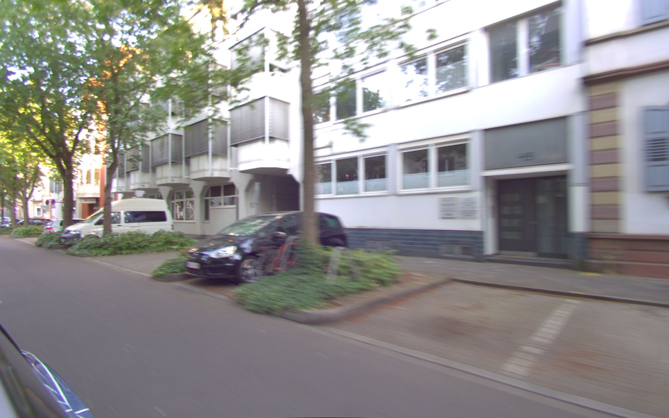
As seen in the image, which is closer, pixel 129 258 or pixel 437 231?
pixel 437 231

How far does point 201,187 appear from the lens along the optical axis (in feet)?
67.7

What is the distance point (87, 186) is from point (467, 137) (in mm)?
37460

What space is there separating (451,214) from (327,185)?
5298 millimetres

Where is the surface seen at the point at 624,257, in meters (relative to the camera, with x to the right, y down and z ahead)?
(6.50, 1.06, 7.66)

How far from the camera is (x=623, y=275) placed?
7.63 metres

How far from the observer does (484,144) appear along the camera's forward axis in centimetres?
982

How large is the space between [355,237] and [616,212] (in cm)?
744

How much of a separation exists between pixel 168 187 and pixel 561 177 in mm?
22265

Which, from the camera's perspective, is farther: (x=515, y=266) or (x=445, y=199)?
(x=445, y=199)

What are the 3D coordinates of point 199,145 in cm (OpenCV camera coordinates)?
(-681, -319, 1830)

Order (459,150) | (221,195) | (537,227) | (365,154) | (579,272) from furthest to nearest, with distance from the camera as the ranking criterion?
(221,195) > (459,150) > (365,154) > (537,227) > (579,272)

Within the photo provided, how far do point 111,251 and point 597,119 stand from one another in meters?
16.3

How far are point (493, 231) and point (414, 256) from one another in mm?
2429

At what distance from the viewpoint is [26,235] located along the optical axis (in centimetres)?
2796

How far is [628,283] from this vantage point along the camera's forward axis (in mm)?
6932

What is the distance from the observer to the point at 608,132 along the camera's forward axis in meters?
7.86

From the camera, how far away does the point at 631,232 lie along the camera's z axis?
7615 mm

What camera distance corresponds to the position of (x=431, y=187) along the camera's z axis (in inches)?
429

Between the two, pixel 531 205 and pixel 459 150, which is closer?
pixel 531 205

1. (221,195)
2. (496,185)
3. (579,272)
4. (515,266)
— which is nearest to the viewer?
(579,272)

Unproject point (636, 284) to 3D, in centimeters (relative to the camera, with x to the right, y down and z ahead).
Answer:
(600, 145, 680)

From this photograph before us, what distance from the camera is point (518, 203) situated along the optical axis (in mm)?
10153
